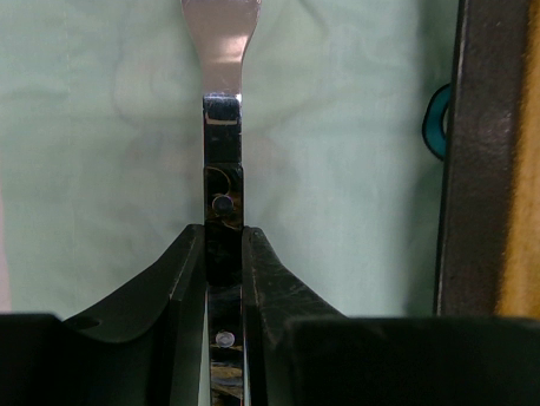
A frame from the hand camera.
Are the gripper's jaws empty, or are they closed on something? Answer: They are closed on something.
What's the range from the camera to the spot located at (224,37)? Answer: 134 millimeters
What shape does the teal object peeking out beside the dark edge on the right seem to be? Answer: Curved, like part of a ring
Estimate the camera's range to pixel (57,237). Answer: 161 millimeters
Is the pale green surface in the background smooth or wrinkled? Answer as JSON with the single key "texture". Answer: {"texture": "wrinkled"}
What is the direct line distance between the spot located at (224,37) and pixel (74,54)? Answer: 53 millimeters
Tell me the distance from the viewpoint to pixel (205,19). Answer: 133 millimeters
